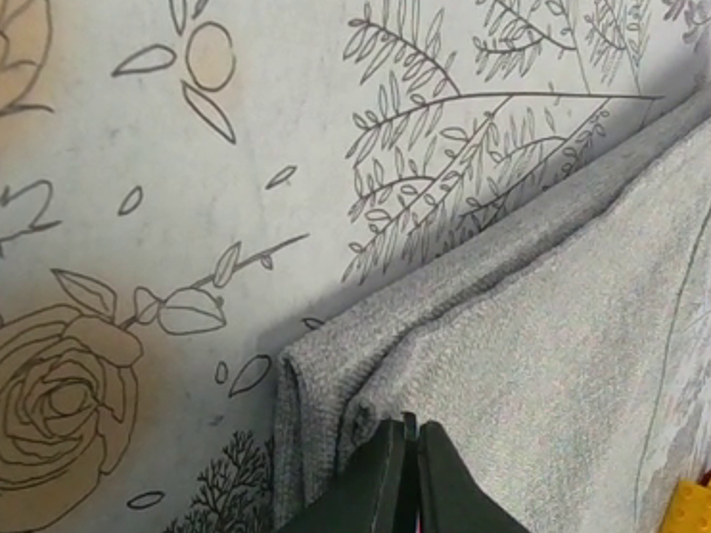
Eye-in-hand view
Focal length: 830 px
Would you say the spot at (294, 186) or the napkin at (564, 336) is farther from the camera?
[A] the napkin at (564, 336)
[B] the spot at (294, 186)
A

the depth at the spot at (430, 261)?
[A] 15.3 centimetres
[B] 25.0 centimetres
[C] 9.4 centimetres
A

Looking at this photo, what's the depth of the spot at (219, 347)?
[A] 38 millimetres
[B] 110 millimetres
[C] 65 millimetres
B

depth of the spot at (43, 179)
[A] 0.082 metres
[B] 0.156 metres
A

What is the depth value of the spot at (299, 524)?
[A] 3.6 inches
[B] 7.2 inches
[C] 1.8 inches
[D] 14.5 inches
A

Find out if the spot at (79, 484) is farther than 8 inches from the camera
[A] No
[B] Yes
A

